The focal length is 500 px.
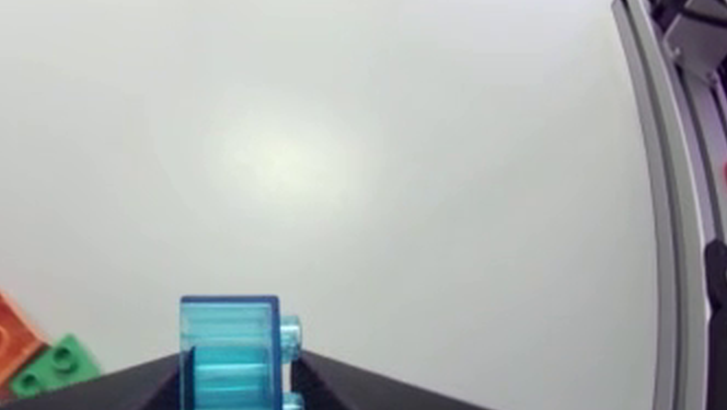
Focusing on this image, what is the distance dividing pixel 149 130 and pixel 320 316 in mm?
121

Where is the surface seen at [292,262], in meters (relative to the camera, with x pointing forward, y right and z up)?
(0.205, -0.030, -0.024)

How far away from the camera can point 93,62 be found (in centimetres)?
23.8

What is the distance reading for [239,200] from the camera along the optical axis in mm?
214

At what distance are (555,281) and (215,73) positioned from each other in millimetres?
204

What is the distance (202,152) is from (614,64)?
31.6 centimetres

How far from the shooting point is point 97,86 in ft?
0.755

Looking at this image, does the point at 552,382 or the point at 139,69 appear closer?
the point at 552,382

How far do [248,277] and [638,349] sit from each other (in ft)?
0.661

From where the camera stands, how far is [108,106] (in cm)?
22.5

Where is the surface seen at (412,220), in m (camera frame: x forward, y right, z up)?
(0.229, 0.023, -0.007)

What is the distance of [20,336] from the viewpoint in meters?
0.142

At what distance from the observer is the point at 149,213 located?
200 millimetres

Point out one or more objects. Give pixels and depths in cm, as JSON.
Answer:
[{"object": "translucent blue brick", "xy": [228, 378], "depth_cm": 9.0}, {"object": "green brick", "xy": [55, 367], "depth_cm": 13.9}]

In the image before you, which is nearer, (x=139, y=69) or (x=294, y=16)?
(x=139, y=69)

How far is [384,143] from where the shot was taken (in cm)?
24.9

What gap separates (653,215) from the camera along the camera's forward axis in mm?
275

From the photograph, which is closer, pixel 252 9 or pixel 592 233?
pixel 592 233
